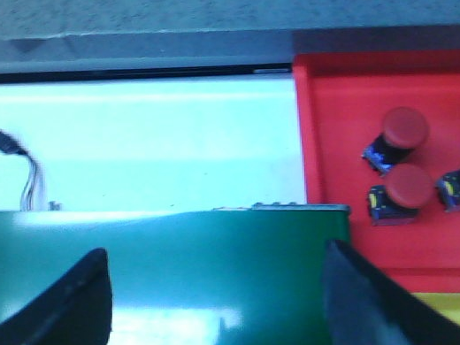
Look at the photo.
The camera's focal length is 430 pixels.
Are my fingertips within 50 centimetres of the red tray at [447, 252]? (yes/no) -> Yes
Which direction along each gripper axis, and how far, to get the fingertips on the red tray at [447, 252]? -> Right 20.4 centimetres, then down 14.2 centimetres, then forward 23.1 centimetres
